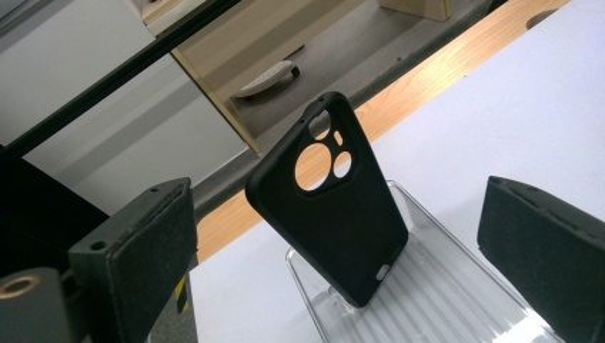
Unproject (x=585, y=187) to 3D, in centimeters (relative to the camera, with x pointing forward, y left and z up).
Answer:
(23.8, -21.8, -1.3)

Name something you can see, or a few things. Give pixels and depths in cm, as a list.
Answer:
- tray (441, 293): 23.5 cm
- case (336, 215): 19.9 cm

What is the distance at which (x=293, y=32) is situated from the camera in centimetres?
130.5

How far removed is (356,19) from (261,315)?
6.833ft

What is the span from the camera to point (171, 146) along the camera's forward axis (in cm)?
132.7

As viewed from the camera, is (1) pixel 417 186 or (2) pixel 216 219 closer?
(1) pixel 417 186

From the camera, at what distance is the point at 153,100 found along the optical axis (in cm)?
119.7

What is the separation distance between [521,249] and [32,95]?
4.557 feet

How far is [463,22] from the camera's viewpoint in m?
1.497

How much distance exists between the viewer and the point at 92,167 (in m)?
1.244

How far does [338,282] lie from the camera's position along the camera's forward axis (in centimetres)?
21.7

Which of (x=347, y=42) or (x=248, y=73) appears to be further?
(x=347, y=42)

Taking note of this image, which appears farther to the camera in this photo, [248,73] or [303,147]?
[248,73]

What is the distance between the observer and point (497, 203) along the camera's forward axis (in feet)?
0.284

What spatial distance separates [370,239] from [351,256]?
2.2 centimetres

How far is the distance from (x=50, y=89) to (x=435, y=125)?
124.7 centimetres

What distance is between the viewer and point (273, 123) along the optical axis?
1678mm

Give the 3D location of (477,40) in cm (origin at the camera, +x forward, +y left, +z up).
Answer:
(42.9, -24.2, 18.2)
